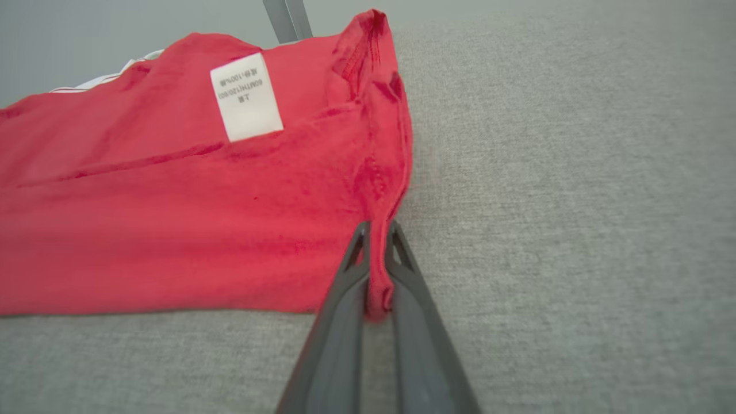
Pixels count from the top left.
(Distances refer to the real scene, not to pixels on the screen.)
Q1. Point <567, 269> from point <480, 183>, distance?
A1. 1.8 in.

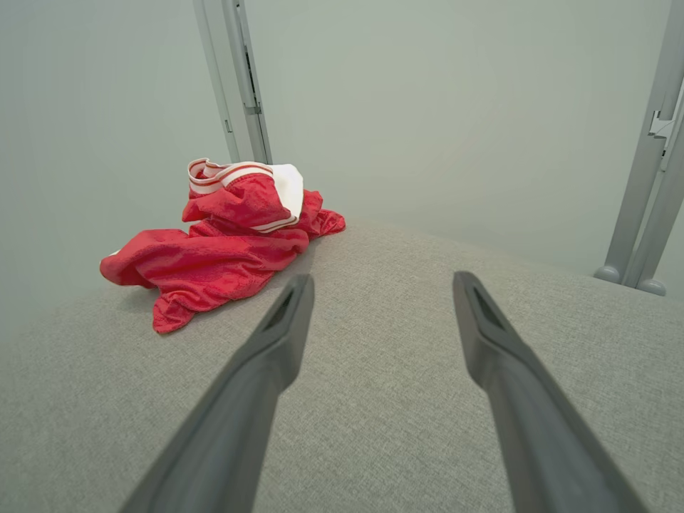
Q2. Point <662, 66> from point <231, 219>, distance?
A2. 23.8 in.

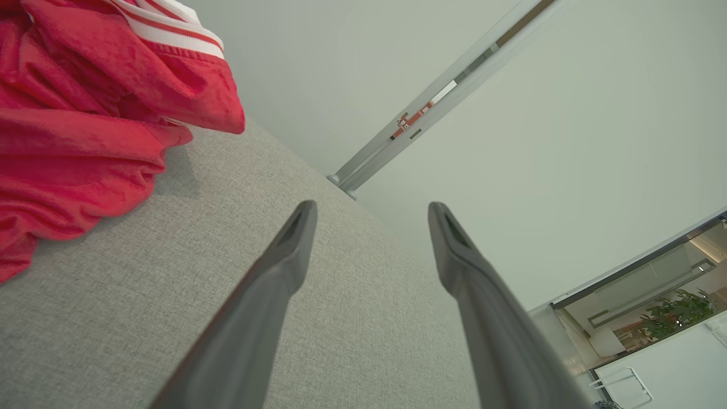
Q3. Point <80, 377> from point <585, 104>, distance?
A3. 37.5 in.

